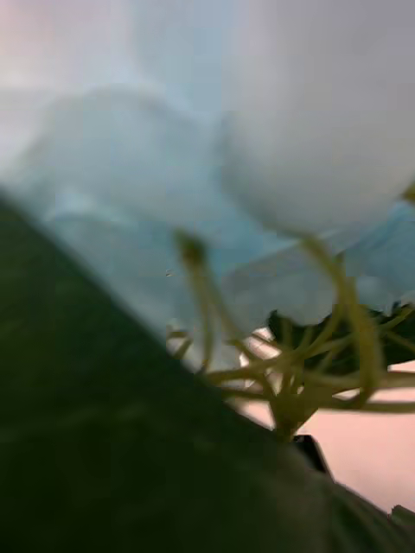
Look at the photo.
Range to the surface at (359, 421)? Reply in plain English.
The camera sees the surface at (359, 421) at a depth of 421 mm.

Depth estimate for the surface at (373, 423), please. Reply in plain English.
Measured from the camera, the surface at (373, 423) is 408 mm away.

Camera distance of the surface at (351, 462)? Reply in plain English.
Looking through the camera, the surface at (351, 462) is about 389 mm away.

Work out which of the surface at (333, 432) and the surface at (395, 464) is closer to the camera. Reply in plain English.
For the surface at (333, 432) versus the surface at (395, 464), closer to the camera is the surface at (395, 464).

